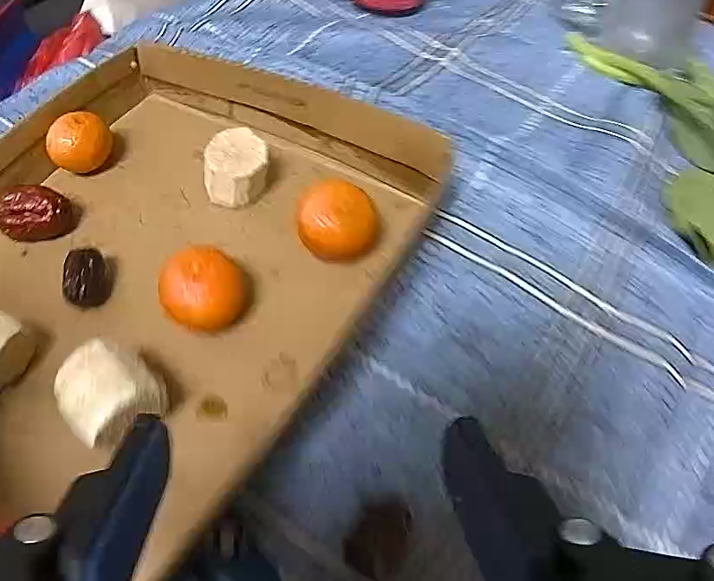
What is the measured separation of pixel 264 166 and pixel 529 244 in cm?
12.9

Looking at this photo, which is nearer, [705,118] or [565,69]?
[705,118]

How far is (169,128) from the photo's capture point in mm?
280

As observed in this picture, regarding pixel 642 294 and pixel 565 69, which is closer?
pixel 642 294

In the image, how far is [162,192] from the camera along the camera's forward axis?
0.249 m

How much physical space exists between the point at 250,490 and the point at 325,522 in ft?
0.093

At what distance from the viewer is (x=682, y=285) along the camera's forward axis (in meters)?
0.232

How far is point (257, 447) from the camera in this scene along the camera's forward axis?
150mm

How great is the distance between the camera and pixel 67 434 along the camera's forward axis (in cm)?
17.6

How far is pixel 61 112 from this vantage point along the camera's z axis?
0.828 ft

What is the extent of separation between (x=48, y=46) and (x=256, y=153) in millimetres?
572

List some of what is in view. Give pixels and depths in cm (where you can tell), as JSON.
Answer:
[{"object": "dark date", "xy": [379, 538], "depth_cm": 15.7}, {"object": "shallow cardboard tray", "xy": [382, 259]}]

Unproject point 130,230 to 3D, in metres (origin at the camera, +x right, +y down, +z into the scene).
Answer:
(-0.107, -0.029, 0.235)

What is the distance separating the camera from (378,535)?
15.7 cm

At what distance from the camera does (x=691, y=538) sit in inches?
6.46

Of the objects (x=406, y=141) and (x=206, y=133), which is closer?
(x=406, y=141)

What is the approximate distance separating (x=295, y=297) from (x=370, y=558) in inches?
4.28

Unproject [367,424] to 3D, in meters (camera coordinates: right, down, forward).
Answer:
(0.004, 0.049, 0.191)
